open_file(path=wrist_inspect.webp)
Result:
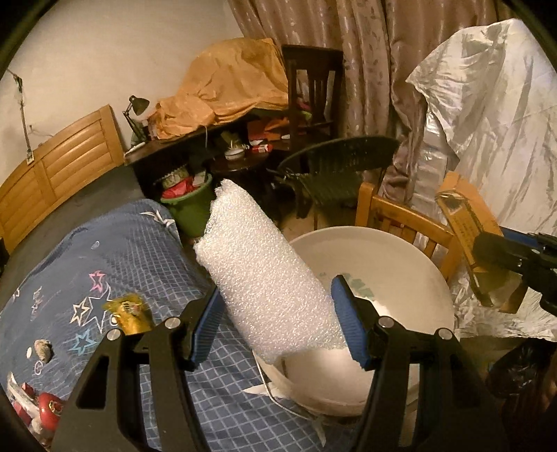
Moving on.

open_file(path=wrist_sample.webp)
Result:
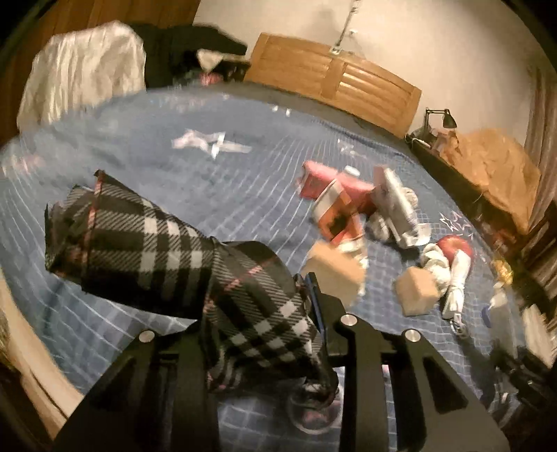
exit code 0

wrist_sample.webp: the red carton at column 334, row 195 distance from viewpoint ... 22 cm
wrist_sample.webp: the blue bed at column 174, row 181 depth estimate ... 24 cm
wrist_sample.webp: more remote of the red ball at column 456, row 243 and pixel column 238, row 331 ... the red ball at column 456, row 243
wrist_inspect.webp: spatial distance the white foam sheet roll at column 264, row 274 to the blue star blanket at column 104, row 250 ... 53 cm
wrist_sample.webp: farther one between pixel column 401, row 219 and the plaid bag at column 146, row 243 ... pixel column 401, row 219
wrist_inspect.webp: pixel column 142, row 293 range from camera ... 28 cm
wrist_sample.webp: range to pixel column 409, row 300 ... 18 cm
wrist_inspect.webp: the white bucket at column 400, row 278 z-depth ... 29 cm
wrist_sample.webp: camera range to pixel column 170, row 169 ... 25 cm
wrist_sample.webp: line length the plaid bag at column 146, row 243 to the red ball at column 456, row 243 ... 35 cm
